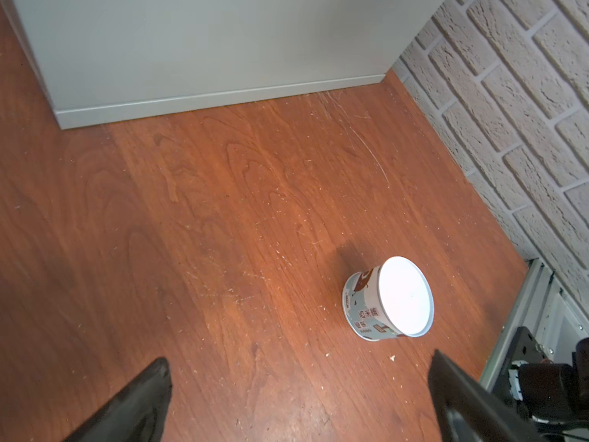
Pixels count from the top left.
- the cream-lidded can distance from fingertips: 18.4 cm
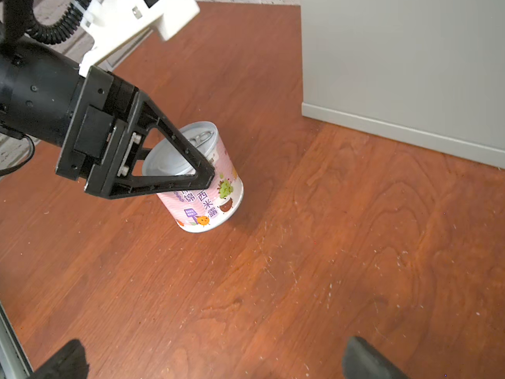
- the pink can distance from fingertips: 13.5 cm
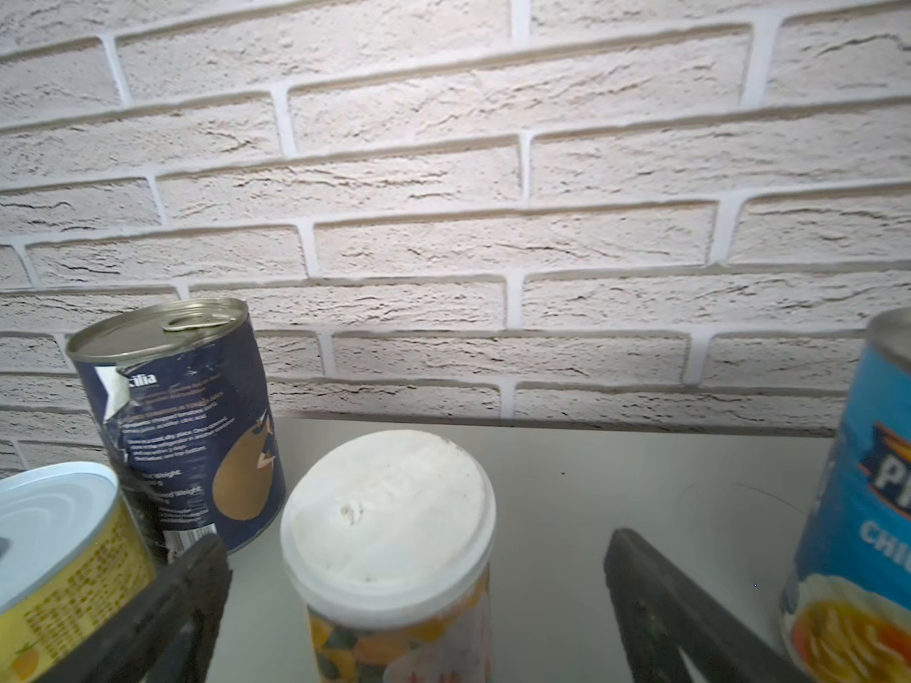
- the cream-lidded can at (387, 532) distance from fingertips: 1.7 cm
